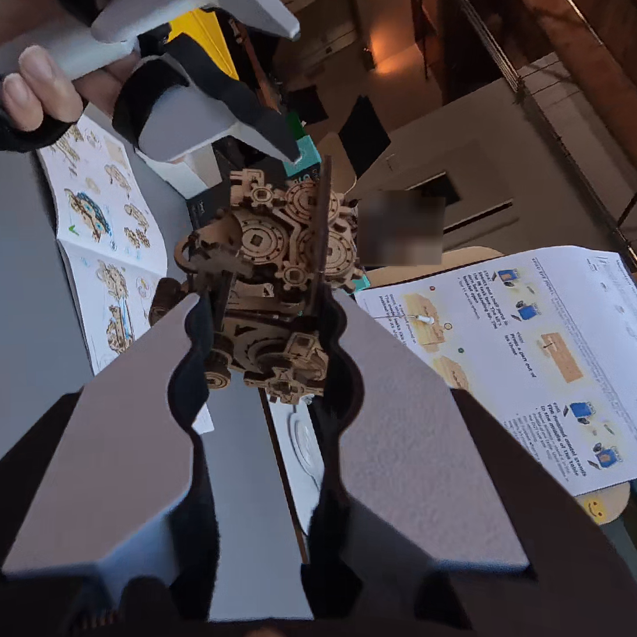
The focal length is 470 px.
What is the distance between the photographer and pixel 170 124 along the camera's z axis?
9.06 inches

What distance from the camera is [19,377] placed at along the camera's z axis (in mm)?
228

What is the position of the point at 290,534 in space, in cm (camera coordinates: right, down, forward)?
(-3.3, 22.9, 48.8)

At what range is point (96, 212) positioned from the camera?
35.2cm

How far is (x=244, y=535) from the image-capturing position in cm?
39.2

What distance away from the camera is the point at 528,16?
5.258m

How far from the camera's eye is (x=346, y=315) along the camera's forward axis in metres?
0.118

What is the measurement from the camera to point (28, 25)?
0.687 feet

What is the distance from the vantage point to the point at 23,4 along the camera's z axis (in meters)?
0.205

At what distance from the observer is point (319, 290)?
0.442 feet

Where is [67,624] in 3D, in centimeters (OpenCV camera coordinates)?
(-3.1, 3.7, 5.3)

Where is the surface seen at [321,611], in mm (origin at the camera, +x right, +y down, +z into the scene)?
(-1, 285, 448)
